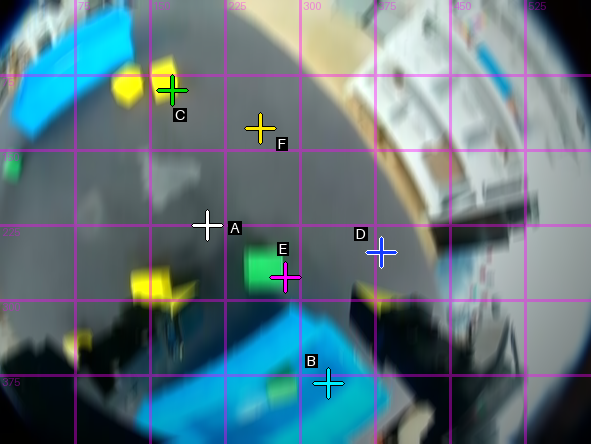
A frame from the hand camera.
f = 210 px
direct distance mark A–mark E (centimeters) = 9.0
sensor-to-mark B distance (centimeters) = 18.7
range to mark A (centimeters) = 17.9
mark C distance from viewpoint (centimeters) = 17.9
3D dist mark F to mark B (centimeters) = 30.7
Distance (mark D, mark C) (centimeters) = 32.7
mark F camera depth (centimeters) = 21.1
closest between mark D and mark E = mark E
